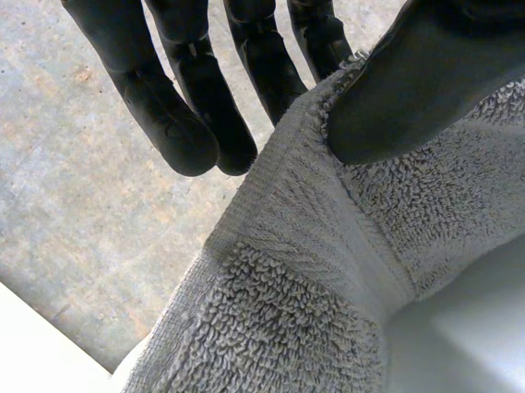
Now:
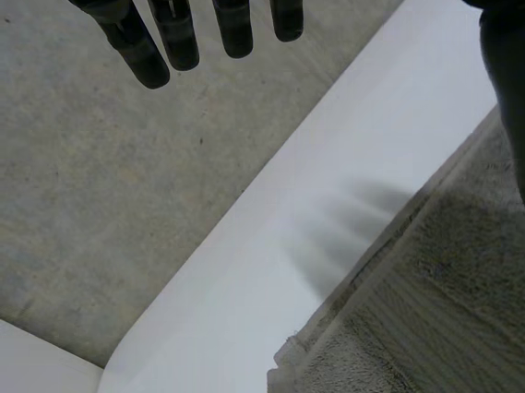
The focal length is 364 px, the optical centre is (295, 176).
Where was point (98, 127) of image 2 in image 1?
[147, 176]
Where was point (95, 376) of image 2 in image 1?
[105, 377]
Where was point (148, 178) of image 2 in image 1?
[177, 220]
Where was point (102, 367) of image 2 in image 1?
[111, 373]
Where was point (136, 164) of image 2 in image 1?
[170, 208]
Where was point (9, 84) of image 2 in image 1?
[90, 136]
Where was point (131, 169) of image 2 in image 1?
[166, 211]
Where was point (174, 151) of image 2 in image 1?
[202, 202]
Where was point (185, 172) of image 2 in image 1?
[207, 220]
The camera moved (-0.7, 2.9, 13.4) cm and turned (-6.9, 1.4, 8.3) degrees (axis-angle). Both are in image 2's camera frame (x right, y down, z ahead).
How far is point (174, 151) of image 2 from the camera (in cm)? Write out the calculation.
In image 1: (202, 202)
Lens distortion: small
Without the rotation = (202, 202) rotated by (6.9, -1.4, -8.3) degrees = (194, 172)
Disparity in y = 172 - 151 = 21 px
Pixels from centre = 172 - 176 = -4 px
Depth = (focal length * move down - pixels from centre * move ahead) / disparity = (364 * 2.9 - (-4) * 13.4) / 21 = (1055.6 - (-53.6)) / 21 = 1109.2 / 21 = 52.8 cm
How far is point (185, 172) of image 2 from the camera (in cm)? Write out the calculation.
In image 1: (207, 220)
Lens distortion: small
Without the rotation = (207, 220) rotated by (6.9, -1.4, -8.3) degrees = (203, 189)
Disparity in x = 203 - 185 = 18 px
Pixels from centre = 203 - 295 = -92 px
Depth = (focal length * move right - pixels from centre * move ahead) / disparity = (364 * (-0.7) - (-92) * 13.4) / 18 = (-254.8 - (-1232.8)) / 18 = 978 / 18 = 54.3 cm
